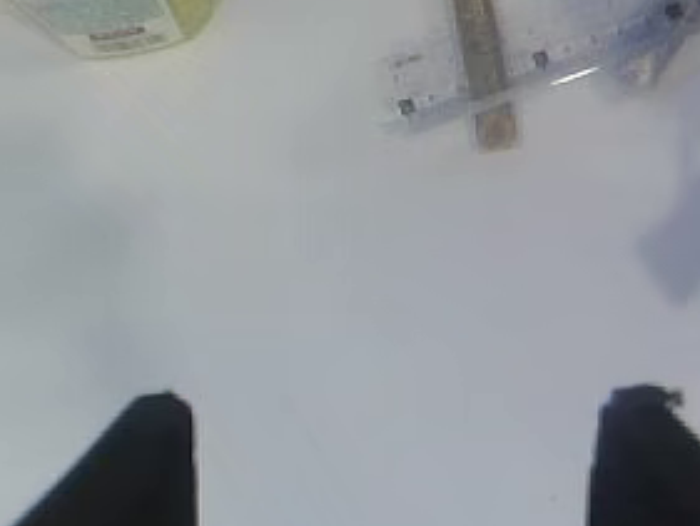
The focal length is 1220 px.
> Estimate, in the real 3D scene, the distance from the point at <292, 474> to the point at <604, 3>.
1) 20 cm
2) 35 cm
1
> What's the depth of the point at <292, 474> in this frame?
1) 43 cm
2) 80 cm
1
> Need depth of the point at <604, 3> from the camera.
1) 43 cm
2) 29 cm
1
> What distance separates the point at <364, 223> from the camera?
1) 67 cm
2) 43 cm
2
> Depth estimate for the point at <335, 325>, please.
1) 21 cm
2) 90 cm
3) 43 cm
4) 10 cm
3
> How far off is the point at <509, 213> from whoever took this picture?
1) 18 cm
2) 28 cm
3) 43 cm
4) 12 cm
3
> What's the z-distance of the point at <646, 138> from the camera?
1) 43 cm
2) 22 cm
1
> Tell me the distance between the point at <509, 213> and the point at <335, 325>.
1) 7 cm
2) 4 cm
1
